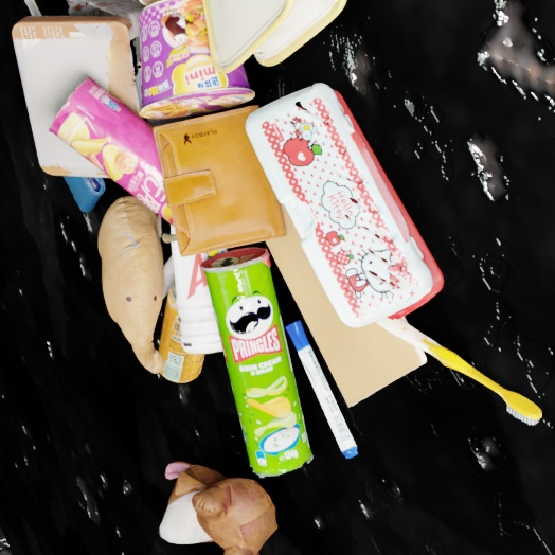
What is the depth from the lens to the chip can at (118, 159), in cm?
98.7
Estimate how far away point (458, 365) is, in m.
0.784
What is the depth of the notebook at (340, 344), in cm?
91.4
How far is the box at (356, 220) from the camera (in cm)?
79.9
